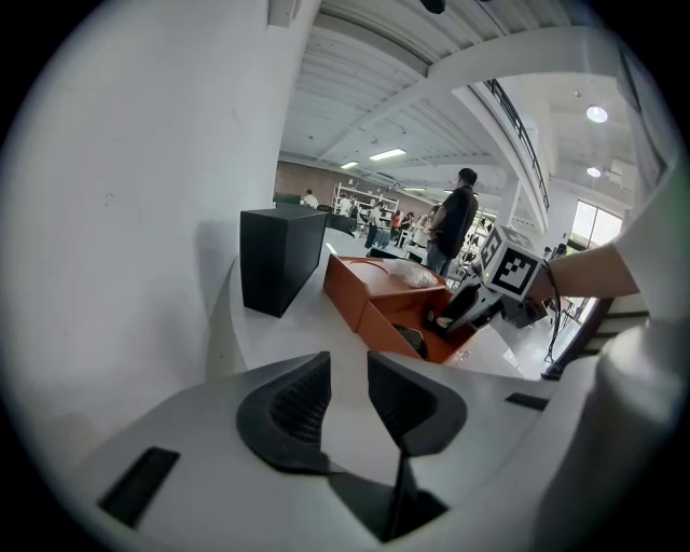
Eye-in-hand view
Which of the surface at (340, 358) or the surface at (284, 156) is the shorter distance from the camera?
The surface at (340, 358)
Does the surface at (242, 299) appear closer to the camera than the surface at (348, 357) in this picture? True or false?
False
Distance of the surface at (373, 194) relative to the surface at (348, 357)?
4896 mm
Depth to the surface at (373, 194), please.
4375 mm
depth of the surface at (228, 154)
218 mm
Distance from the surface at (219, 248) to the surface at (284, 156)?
5461 mm
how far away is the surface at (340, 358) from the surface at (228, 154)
391 mm
